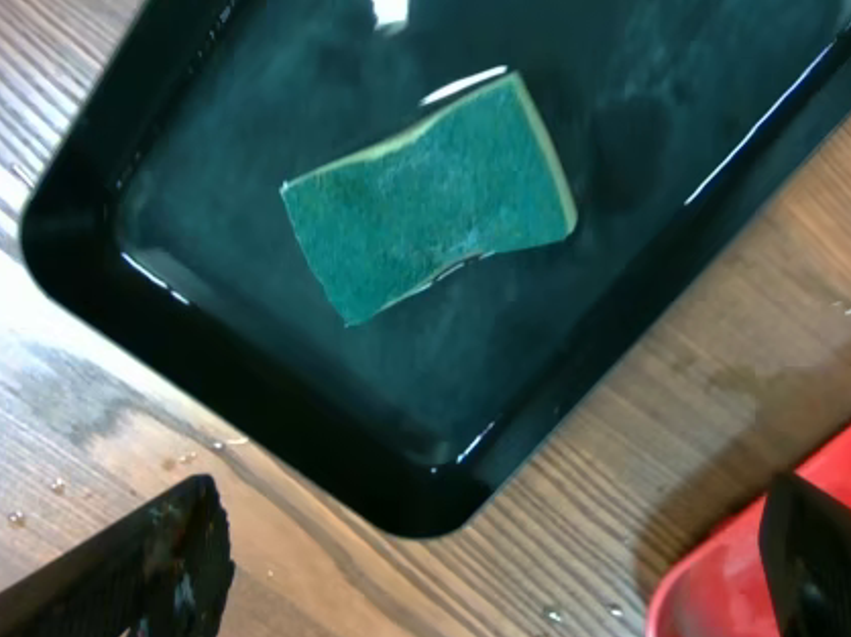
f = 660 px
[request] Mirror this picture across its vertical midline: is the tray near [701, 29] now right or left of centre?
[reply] left
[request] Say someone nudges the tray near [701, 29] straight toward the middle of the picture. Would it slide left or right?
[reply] left
